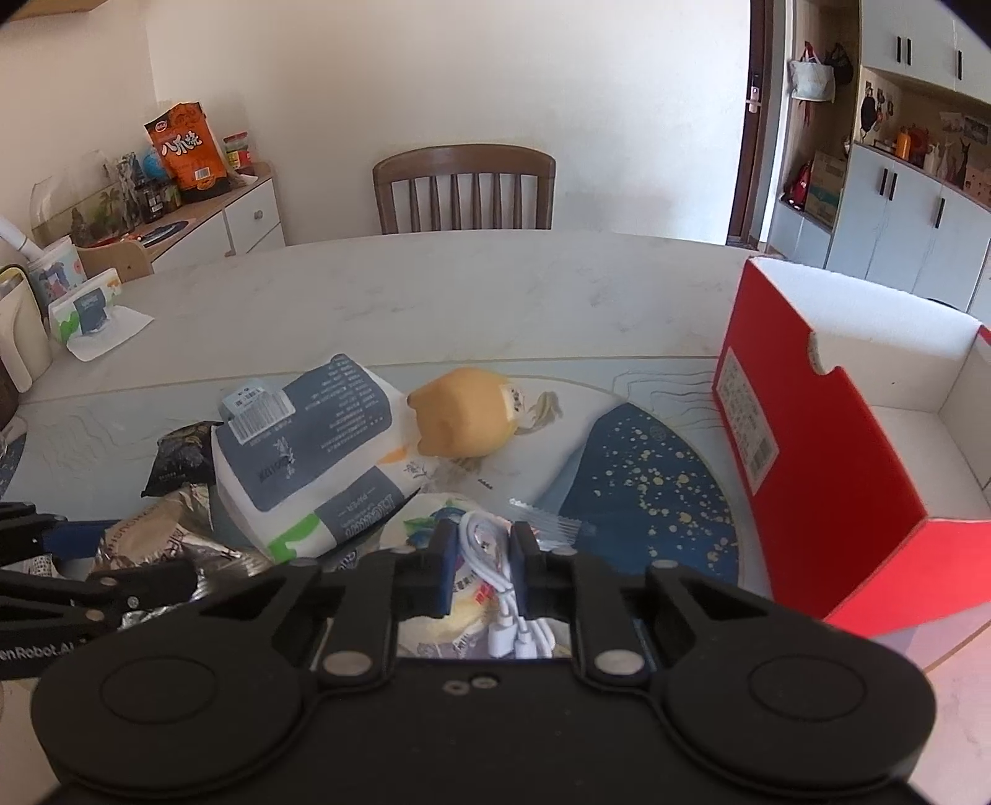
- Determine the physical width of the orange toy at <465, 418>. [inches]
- 2.1 inches
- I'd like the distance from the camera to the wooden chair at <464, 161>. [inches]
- 39.9 inches
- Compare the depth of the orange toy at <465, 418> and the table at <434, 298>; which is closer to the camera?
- the orange toy
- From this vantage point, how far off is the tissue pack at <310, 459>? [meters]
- 0.213 meters
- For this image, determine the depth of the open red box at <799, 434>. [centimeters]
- 19.0 centimeters
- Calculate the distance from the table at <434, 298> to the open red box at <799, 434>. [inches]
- 13.3 inches
